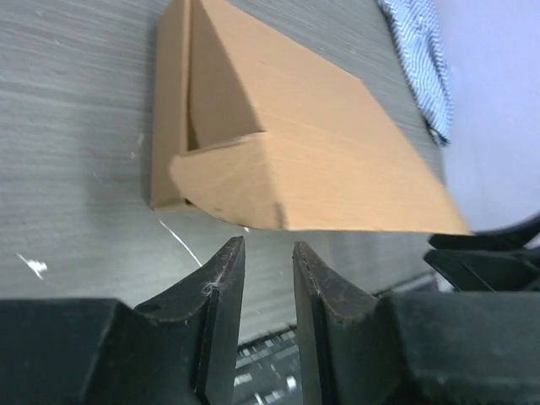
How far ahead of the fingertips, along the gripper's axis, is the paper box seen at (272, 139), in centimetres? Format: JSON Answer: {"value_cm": 7}
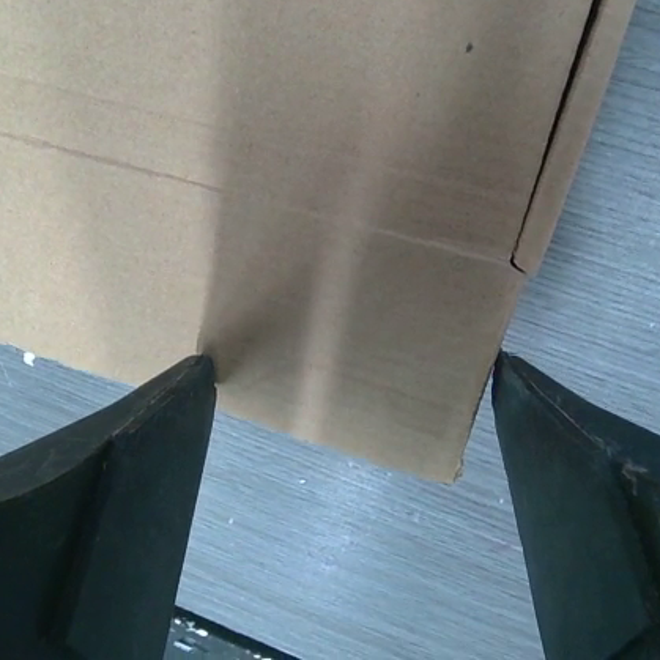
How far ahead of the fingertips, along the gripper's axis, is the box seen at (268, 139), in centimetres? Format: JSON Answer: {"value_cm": 2}
